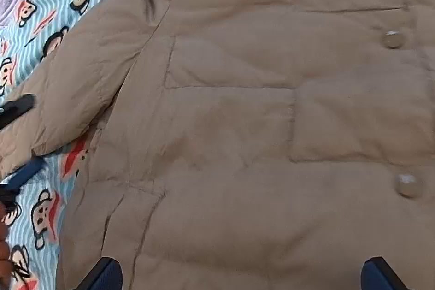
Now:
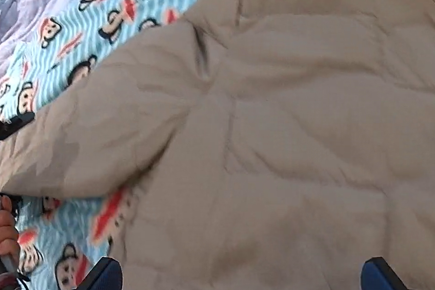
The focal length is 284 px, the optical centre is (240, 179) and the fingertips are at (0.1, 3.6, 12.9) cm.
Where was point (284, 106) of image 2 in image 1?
[212, 37]
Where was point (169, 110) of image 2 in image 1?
[124, 55]
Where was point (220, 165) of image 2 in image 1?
[161, 85]
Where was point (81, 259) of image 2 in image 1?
[54, 199]
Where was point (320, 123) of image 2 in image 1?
[240, 45]
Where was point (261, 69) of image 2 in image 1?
[196, 12]
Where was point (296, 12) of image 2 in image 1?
out of view
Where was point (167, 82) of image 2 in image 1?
[122, 34]
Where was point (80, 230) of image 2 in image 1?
[53, 173]
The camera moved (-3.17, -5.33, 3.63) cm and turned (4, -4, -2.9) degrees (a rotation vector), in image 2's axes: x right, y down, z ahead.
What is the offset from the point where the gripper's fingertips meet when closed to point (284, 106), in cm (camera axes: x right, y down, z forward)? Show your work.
Same point in image 1: (212, 37)
Lens distortion: too large to triangulate
Estimated depth ≈ 17.0 cm
Right of the camera = (x − centre x) × depth ÷ focal length = (284 − 240) × 17.0 ÷ 284 = 2.6 cm
Down from the camera = (y − centre y) × depth ÷ focal length = (106 − 179) × 17.0 ÷ 284 = -4.4 cm
Offset = (right, down, depth) − fingertips = (2.6, -4.4, 17.0) − (0.1, 3.6, 12.9) = (2.5, -8.0, 4.1) cm
If I closed now, would that point be between the fingertips? no
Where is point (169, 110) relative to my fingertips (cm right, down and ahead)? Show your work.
Same point in image 1: (124, 55)
Lens distortion: too large to triangulate
Estimated depth ≈ 20.8 cm
Right of the camera ≈ -5.4 cm
Down from the camera ≈ -5.3 cm
Offset = (right, down, depth) − fingertips = (-5.4, -5.3, 20.8) − (0.1, 3.6, 12.9) = (-5.5, -8.9, 7.9) cm
If I closed now, would that point be between the fingertips? no
